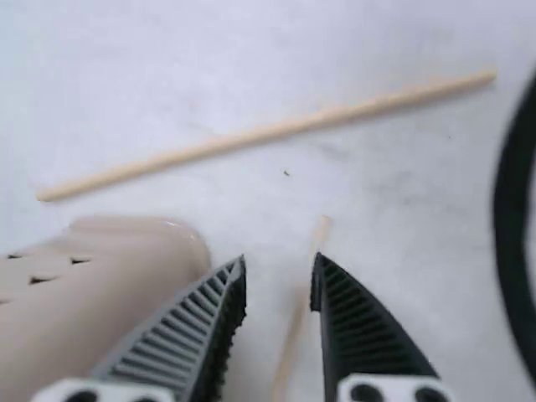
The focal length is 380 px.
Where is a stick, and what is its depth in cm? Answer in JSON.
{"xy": [420, 95], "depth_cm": 13.0}
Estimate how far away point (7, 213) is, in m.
0.18
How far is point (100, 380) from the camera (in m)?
0.08
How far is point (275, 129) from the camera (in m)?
0.14
